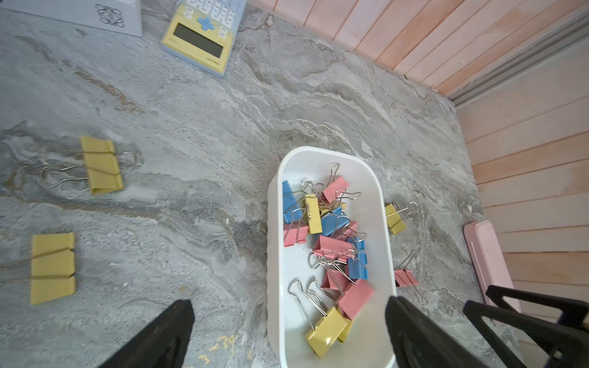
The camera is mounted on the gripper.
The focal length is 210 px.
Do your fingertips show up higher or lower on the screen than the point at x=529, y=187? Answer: The fingertips are lower in the 2D image.
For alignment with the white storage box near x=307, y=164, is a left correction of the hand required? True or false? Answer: false
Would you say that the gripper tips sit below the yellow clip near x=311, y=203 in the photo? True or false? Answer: True.
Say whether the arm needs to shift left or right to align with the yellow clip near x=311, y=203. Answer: Right, judging by the image.
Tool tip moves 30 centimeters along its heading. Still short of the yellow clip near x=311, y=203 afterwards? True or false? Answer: false
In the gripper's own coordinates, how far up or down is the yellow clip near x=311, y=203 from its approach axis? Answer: It's 2.2 inches down in the gripper's frame.
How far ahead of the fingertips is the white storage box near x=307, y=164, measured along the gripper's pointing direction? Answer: Approx. 7.9 inches.
